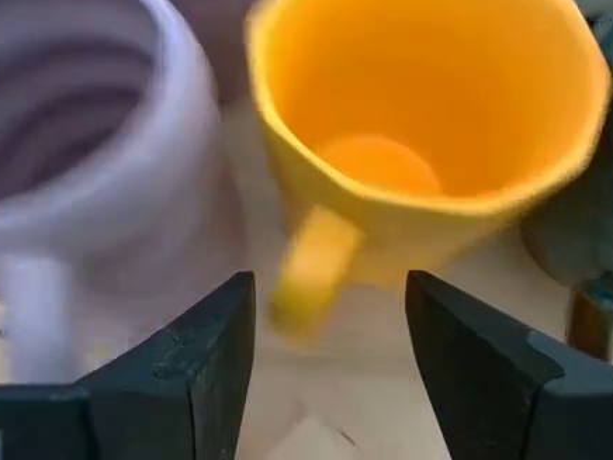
How much should the claw move across and up or down to aim at the orange mug near (430, 121)?
Answer: Right by 4.3 cm, then up by 2.5 cm
Along the line the hand is pointing, how far ahead of the fingertips does the orange mug near (430, 121) lie?
Answer: 8.1 cm
